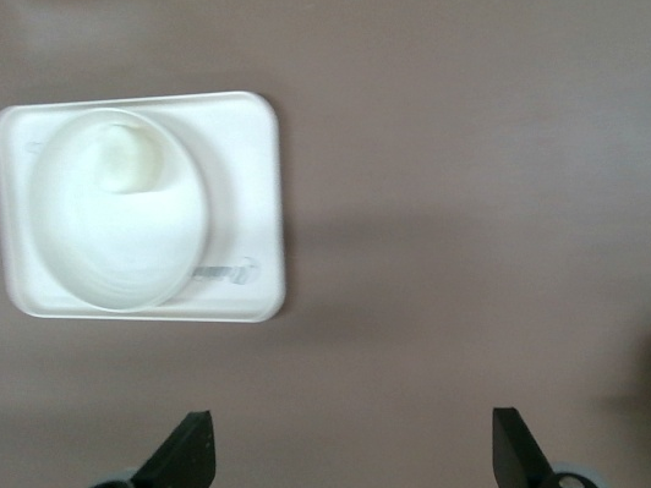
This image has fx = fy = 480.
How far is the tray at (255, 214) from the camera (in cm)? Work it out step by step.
True size ≈ 22.3 cm
Opposite edges: (132, 99), (142, 320)
Size in the image = √((142 − 132)² + (320 − 99)²) = 221 px
Depth = focal length × true size ÷ size in the image = 480 × 22.3 ÷ 221 = 48.4 cm
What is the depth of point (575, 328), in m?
0.42
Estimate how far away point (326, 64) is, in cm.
42.8
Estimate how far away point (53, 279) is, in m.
0.50
